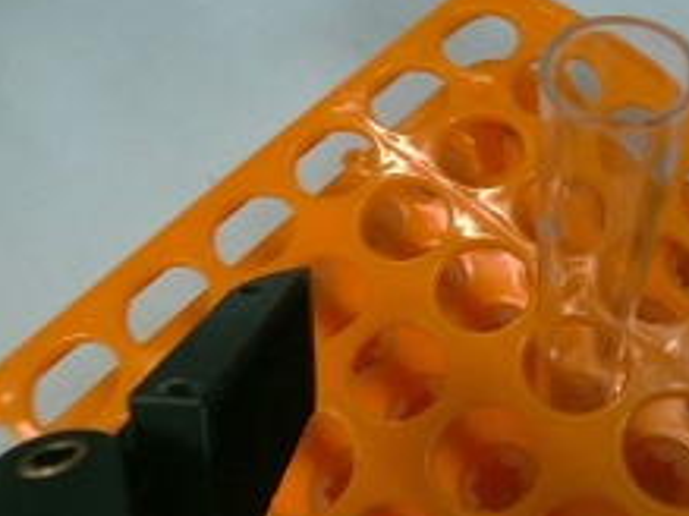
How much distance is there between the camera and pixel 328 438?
12.3cm

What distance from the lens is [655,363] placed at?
11.0 centimetres

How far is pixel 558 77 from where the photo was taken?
0.06 m

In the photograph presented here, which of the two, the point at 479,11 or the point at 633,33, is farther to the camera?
the point at 479,11

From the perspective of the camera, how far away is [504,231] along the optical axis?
13.0 cm

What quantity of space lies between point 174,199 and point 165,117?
3.4cm

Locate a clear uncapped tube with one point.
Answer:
(605, 199)

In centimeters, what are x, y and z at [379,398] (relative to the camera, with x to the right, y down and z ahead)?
(0.7, 2.6, 12.6)

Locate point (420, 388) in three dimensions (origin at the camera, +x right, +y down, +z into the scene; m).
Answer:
(0.014, 0.024, 0.124)

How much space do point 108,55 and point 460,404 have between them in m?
0.20

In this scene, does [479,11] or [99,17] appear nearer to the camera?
[479,11]

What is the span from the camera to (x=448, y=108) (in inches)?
5.81

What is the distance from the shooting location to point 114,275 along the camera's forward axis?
151mm

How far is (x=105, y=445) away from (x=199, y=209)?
3.56 inches

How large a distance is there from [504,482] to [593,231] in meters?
0.06

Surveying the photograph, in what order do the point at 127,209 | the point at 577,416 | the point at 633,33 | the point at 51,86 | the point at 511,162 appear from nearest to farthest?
the point at 633,33 → the point at 577,416 → the point at 511,162 → the point at 127,209 → the point at 51,86

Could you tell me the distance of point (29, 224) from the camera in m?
0.23

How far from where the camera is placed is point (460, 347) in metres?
0.12
